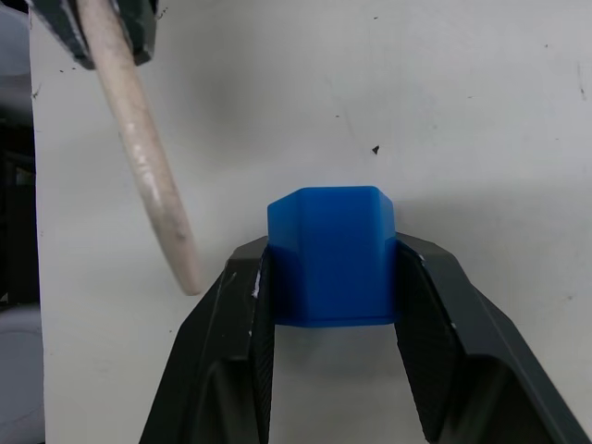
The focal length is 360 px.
### Which is farther out, the blue block located at (332, 254) or the surface at (557, 118)?
My answer is the surface at (557, 118).

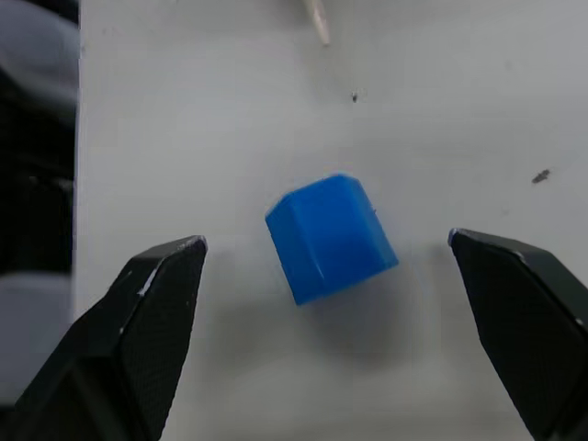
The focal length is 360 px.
### Which is farther out, the surface at (380, 373) or the surface at (526, 277)?
My answer is the surface at (380, 373).

